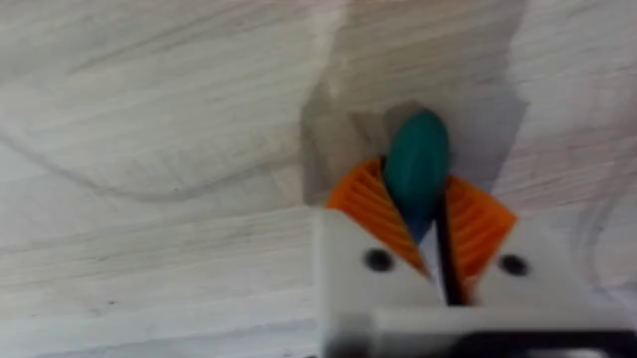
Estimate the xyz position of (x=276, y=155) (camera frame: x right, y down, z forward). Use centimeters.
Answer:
(-2.0, -1.4, 18.6)

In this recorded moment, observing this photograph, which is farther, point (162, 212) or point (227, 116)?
point (162, 212)

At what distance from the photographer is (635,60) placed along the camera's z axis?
0.159 metres

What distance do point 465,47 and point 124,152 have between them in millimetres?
169

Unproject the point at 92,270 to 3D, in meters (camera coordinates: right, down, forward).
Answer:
(-0.143, 0.057, 0.233)

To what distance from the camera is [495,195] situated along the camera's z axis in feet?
0.663

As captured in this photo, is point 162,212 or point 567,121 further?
point 162,212

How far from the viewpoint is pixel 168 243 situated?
0.219 meters

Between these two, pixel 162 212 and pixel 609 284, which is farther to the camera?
pixel 609 284

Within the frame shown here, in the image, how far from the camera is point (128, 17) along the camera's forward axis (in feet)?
0.484

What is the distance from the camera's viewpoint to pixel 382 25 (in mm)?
150

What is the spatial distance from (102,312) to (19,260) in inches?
2.47

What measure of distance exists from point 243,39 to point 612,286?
0.938ft

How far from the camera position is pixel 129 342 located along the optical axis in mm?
277

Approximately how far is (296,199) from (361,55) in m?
0.084

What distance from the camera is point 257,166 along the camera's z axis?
18.9 centimetres

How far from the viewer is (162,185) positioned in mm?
196
